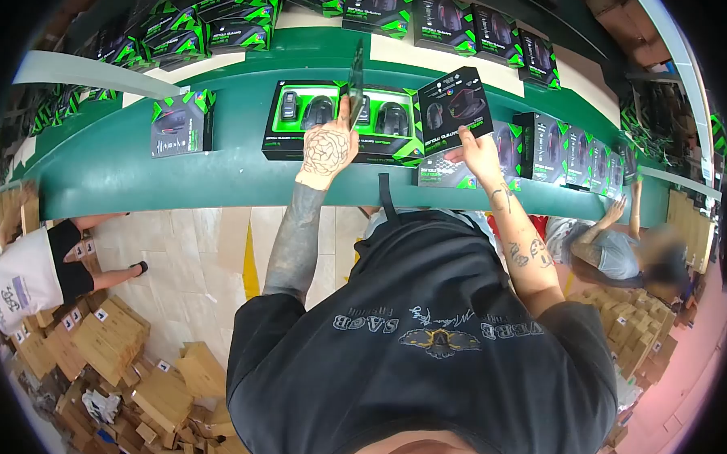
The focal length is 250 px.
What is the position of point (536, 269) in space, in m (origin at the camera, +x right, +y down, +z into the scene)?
(0.280, 0.066, 0.327)

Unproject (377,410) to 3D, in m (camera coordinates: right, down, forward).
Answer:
(0.012, 0.149, 0.160)

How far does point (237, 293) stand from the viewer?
135.7cm

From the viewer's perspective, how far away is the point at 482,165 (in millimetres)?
365

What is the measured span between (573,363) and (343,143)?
0.418 metres

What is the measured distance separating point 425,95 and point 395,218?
28.3 centimetres

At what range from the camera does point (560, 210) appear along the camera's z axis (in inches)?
28.30

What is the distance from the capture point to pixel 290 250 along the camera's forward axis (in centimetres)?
38.3

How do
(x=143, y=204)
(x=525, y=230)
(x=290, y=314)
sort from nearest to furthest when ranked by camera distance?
(x=290, y=314) → (x=525, y=230) → (x=143, y=204)

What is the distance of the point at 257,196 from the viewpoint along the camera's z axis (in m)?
0.558

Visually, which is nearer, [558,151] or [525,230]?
[525,230]

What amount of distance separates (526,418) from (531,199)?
712 millimetres

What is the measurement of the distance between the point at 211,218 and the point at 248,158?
904 mm

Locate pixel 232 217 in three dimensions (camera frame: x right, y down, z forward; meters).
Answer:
(-0.729, -0.057, 1.241)

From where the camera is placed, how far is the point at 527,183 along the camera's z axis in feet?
2.074

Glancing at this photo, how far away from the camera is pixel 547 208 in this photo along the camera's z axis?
2.255 ft

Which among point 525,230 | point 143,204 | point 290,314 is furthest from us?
point 143,204

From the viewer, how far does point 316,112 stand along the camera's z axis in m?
0.468

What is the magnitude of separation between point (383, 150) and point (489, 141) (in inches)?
7.88

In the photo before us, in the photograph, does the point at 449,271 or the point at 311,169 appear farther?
the point at 311,169

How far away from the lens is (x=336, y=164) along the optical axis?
0.379m

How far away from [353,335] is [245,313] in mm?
202
